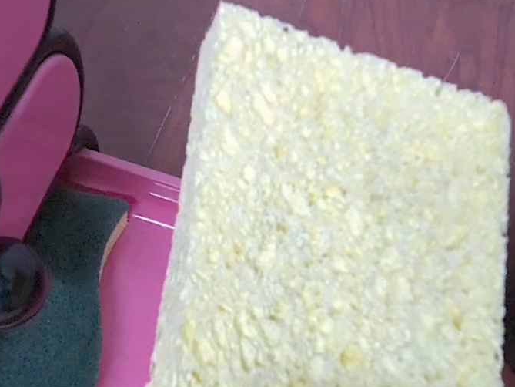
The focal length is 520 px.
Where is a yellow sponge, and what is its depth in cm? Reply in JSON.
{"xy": [329, 318], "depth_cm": 10.3}
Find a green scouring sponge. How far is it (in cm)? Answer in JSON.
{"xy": [41, 343], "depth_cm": 23.7}
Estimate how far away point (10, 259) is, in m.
0.179
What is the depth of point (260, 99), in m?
0.117
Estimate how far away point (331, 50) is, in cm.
12.4
